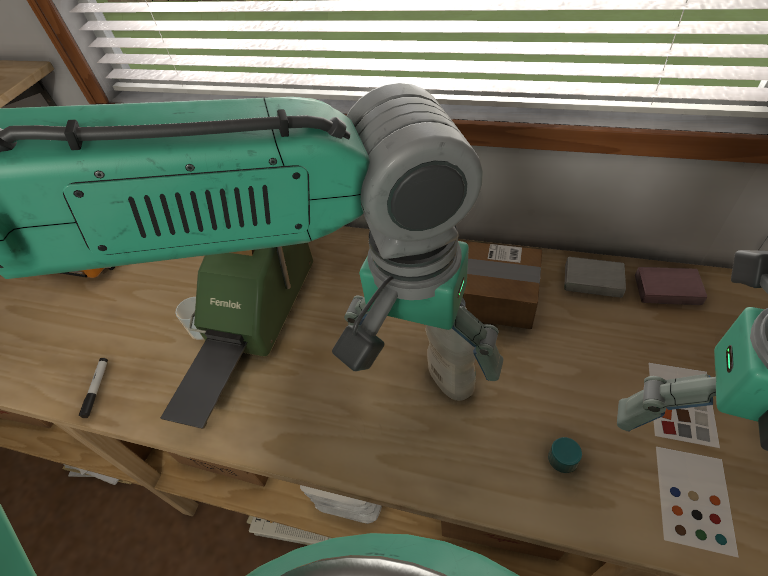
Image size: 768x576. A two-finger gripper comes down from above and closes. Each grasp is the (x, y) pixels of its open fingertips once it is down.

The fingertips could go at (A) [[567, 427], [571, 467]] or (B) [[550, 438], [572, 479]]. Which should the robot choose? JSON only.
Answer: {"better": "B", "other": "finger_hits_object"}

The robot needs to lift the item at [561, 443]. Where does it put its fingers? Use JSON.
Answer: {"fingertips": [[544, 446], [583, 468]]}

